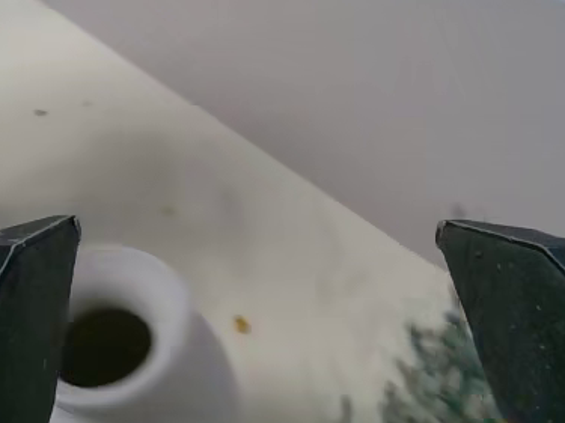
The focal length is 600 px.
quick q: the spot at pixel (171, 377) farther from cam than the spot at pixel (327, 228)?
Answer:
No.
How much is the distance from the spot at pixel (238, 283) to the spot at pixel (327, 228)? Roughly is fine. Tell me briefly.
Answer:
Estimated: 7 cm.
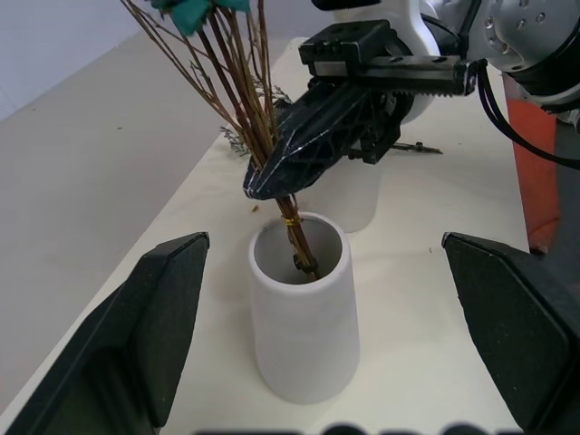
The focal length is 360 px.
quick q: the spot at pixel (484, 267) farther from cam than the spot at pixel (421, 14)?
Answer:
No.
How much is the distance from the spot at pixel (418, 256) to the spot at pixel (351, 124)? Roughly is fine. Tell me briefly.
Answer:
Estimated: 22 cm.
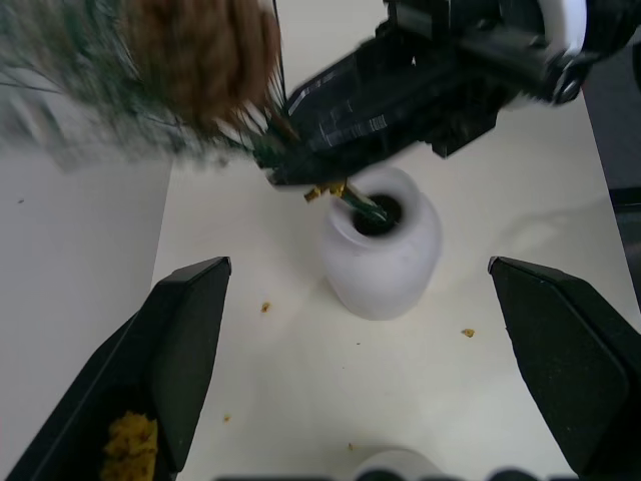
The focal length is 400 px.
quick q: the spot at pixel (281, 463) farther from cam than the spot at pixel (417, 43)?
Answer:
Yes.
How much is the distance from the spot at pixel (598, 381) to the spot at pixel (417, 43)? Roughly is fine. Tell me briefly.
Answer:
Estimated: 11 cm.
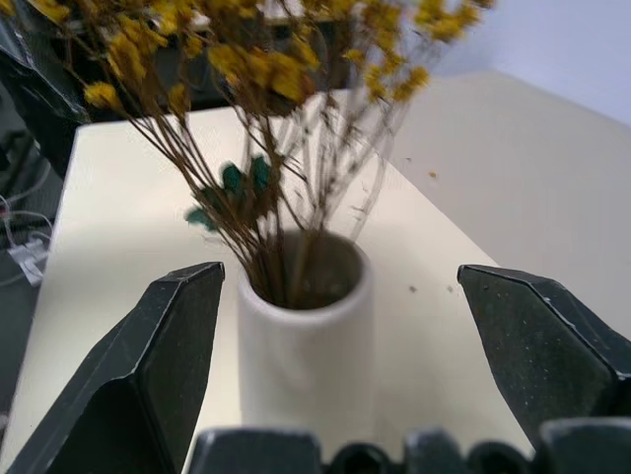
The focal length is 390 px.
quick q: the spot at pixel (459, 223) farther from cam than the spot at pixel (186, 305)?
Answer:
Yes.
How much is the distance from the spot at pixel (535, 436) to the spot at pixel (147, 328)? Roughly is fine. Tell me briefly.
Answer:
Estimated: 7 cm.
